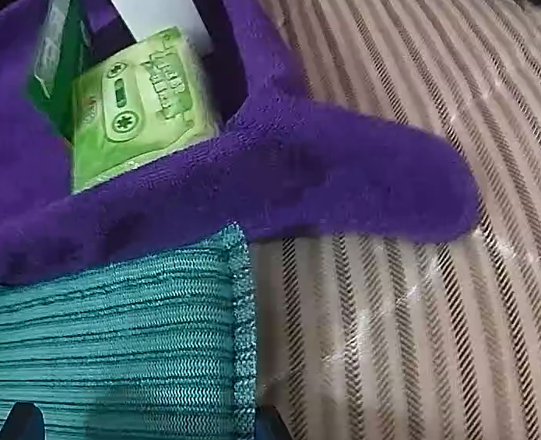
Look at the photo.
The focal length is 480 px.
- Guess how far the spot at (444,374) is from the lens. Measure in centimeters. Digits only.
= 11.8
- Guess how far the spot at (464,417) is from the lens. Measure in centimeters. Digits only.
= 11.1
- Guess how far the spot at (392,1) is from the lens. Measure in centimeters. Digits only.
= 20.4
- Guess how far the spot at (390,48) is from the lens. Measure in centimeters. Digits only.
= 18.8
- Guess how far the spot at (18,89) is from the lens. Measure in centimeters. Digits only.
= 26.3
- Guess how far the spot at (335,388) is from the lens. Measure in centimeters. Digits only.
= 12.4
